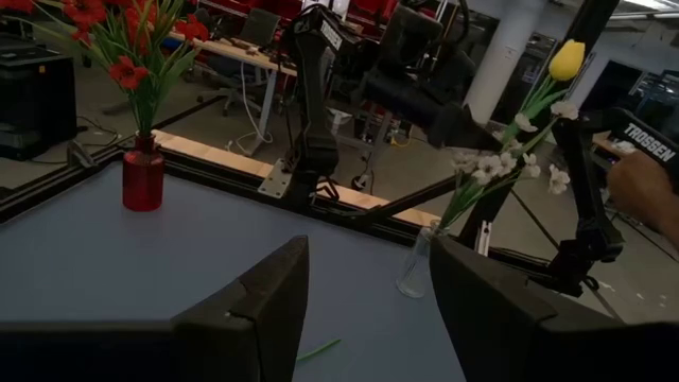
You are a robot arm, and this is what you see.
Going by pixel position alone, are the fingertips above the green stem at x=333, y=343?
yes
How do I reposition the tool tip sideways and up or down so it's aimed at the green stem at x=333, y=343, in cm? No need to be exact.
2 centimetres left, then 28 centimetres down
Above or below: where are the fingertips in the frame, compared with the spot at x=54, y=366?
above
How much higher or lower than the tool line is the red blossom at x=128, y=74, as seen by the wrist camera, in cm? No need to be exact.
5 centimetres up
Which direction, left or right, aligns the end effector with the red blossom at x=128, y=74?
left
